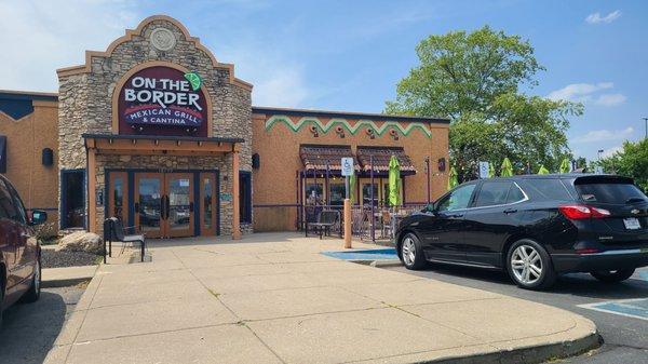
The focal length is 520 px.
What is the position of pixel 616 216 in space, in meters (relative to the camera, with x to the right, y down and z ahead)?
(4.11, 0.49, 7.36)

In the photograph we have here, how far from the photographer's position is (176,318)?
5840mm

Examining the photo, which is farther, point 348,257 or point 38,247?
point 348,257

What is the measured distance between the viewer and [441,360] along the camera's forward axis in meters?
4.28

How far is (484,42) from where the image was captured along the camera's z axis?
41.6 metres

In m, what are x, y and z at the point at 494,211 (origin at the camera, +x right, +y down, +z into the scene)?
(2.73, 0.47, 8.41)

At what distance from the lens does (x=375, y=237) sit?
15969mm

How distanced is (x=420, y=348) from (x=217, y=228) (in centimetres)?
1422

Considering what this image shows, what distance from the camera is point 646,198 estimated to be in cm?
794

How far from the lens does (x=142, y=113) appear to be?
16.9 metres

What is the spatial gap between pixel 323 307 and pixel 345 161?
26.1 feet

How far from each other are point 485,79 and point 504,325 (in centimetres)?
3980

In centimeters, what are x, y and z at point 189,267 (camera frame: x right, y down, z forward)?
(-254, 161, 988)

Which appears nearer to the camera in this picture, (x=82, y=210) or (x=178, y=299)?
(x=178, y=299)

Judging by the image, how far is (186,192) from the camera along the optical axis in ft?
58.3

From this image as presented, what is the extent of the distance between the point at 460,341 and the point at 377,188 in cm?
1717

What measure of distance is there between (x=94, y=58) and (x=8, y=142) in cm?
400

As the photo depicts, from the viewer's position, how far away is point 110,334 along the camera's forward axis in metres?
5.22

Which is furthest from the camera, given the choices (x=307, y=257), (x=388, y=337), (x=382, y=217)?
(x=382, y=217)

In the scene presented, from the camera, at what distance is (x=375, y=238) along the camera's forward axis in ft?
51.1

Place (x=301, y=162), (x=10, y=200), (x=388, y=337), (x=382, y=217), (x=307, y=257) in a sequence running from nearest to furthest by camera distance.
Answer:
1. (x=388, y=337)
2. (x=10, y=200)
3. (x=307, y=257)
4. (x=382, y=217)
5. (x=301, y=162)

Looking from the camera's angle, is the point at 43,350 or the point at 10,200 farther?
the point at 10,200

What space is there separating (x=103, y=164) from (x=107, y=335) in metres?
12.8
